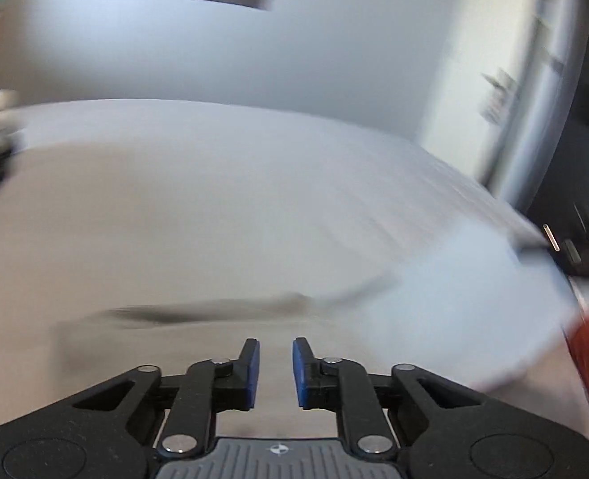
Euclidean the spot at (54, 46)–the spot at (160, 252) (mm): 1852
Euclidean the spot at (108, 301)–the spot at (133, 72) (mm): 1768
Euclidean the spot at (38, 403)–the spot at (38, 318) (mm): 89
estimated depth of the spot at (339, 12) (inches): 67.6
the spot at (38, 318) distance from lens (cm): 22.4
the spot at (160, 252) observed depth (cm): 34.4
